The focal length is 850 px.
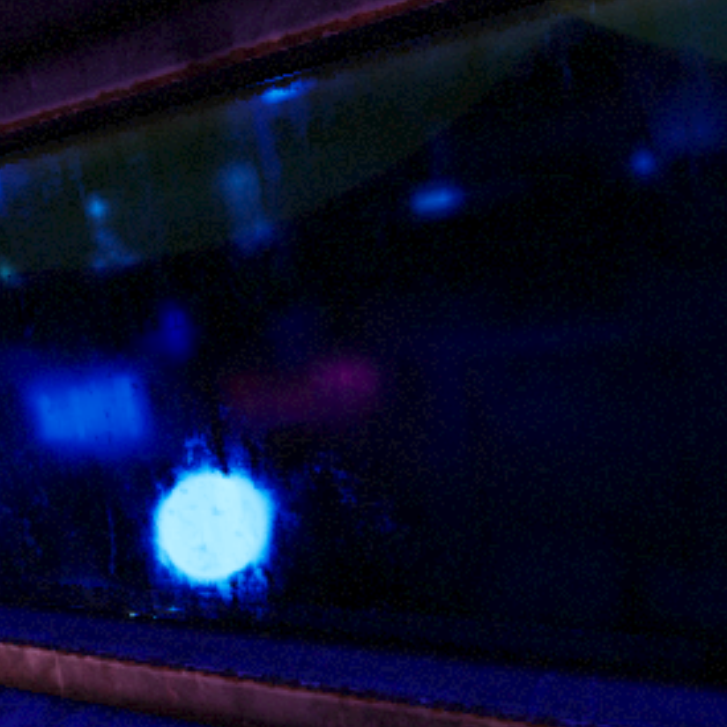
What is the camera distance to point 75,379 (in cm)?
199

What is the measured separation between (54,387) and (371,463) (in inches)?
33.9

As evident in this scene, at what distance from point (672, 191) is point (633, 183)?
0.20 ft

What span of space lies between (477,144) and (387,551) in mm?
795

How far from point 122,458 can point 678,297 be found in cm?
127

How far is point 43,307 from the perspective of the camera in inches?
78.6

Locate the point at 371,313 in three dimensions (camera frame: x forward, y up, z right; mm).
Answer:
(1598, 98, 12)

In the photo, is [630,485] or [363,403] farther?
[363,403]

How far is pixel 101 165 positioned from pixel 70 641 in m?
1.09

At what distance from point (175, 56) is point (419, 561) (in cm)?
104

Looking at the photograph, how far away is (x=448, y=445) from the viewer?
158cm

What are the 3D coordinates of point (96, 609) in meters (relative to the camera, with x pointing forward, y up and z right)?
(2.10, -0.61, -0.67)

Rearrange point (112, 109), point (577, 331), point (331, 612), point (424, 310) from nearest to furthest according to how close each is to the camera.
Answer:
point (577, 331) < point (424, 310) < point (112, 109) < point (331, 612)

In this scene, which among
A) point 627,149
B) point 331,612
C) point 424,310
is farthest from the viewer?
point 331,612

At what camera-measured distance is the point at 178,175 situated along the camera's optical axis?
174 cm

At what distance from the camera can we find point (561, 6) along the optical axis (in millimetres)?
1338

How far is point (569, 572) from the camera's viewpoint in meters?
1.52

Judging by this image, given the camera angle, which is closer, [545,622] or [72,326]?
[545,622]

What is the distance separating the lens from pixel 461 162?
146 cm

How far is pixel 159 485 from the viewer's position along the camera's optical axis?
75.9 inches

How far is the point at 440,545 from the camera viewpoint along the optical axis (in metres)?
1.63

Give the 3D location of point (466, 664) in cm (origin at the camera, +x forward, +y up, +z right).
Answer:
(160, -55, 19)

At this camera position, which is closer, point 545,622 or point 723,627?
point 723,627
